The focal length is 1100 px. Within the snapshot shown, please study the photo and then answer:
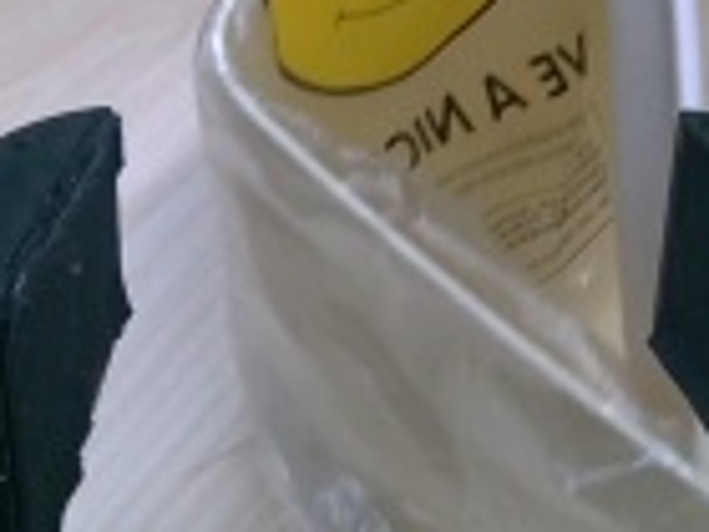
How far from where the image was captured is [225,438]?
0.324m

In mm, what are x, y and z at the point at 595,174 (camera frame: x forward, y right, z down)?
(325, 70, -27)

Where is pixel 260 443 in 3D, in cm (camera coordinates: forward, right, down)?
(32.5, -2.7, 5.0)

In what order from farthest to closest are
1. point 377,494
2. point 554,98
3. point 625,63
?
point 554,98, point 377,494, point 625,63

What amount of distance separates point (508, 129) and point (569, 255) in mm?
54

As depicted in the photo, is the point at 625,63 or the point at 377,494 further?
the point at 377,494

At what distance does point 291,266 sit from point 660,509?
0.081 metres

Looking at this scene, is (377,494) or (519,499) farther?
(377,494)

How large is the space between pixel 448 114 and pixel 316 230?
92mm

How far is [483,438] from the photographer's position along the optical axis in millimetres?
206

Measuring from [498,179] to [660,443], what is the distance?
0.138 m

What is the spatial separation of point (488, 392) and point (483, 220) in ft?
0.387

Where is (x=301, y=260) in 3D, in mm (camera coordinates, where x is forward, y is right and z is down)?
(216, -11, -1)

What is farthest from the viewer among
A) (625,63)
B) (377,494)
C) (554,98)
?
(554,98)

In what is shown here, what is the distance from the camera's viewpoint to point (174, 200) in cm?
36.2

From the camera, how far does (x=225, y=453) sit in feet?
1.056

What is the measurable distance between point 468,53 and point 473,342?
0.114 metres

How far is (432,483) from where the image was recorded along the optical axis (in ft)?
0.753

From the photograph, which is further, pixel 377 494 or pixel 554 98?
pixel 554 98

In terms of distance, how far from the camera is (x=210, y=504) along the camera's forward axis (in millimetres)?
314

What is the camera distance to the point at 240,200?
0.219 m

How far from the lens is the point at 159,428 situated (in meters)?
0.323

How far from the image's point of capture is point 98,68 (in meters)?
0.387
